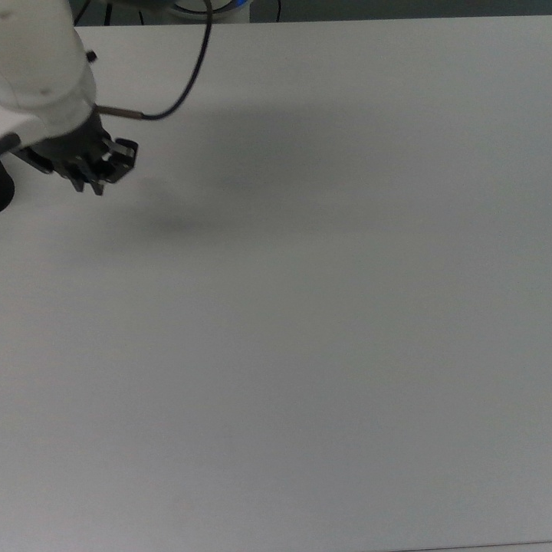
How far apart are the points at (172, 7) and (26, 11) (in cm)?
13.0
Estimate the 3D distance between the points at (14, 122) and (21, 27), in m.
0.111
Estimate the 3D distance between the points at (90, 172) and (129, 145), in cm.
5.1
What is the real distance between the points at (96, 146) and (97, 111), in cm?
3.4
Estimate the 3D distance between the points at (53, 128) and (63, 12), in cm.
11.3
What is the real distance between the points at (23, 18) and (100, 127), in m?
0.195
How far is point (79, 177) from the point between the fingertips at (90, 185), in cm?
2.4
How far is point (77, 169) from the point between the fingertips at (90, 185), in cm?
3.6
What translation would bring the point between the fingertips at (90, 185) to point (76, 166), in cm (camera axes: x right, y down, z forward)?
-0.7, -1.6, -3.6
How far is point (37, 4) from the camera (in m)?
0.459
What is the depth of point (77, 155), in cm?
64.2
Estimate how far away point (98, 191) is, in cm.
76.7
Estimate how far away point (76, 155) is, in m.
0.642
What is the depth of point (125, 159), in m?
0.689
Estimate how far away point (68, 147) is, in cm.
62.4
